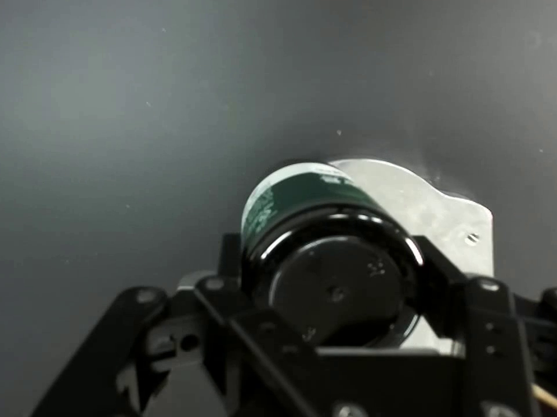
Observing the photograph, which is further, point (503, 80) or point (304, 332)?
point (503, 80)

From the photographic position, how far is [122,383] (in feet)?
0.275

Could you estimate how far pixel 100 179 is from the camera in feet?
0.974

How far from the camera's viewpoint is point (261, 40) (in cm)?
27.4

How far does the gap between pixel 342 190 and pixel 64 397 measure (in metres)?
0.109

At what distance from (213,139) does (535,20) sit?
21.5 cm

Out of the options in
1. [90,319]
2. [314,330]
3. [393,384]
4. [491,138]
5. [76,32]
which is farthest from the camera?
[90,319]

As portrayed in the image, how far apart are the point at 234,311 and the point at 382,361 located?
0.037 meters

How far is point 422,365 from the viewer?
9.5 cm

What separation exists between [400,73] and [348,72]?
3.3cm

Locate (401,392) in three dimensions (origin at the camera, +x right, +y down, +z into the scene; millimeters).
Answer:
(24, 37, 86)

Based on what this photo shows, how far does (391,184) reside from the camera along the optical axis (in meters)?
0.284

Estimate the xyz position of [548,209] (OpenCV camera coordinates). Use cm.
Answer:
(18.7, 0.1, 31.2)

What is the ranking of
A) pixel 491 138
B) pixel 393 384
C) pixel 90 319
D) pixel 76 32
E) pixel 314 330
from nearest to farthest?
pixel 393 384
pixel 314 330
pixel 76 32
pixel 491 138
pixel 90 319

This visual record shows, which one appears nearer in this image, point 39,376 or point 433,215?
point 433,215

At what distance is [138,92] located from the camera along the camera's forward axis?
281 millimetres

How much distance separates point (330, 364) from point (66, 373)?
54mm

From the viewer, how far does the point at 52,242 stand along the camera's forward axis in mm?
310

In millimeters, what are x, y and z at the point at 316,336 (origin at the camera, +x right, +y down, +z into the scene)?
(12, 43, 142)

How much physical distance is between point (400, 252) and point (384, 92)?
0.577 ft

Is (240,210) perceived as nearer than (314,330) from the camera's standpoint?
No

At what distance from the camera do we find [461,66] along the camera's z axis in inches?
11.13

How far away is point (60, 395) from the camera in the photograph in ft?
0.256
